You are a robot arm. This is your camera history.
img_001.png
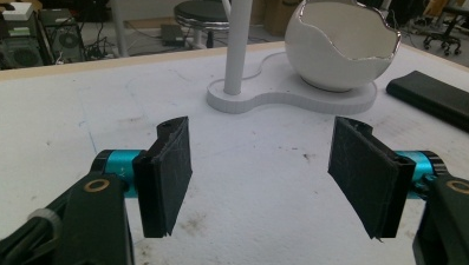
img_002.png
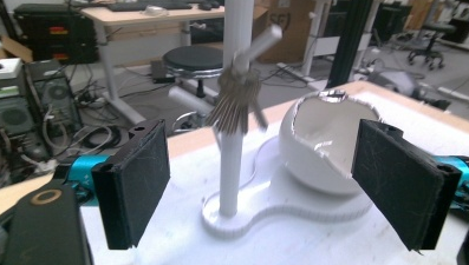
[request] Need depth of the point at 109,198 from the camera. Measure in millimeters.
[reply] about 69 millimeters
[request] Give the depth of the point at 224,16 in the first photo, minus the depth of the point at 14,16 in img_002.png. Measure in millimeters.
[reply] -955 millimeters
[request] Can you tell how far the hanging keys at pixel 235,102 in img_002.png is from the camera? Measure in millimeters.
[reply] about 201 millimeters
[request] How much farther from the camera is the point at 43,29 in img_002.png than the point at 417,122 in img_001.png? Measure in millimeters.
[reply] 1756 millimeters
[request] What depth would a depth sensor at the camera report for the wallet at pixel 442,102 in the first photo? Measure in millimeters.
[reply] about 336 millimeters
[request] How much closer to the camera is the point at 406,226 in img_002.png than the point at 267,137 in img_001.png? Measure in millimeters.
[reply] 190 millimeters
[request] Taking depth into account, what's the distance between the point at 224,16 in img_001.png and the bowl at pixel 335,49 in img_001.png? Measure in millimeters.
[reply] about 884 millimeters
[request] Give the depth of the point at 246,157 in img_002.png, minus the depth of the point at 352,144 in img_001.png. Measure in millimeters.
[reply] 282 millimeters
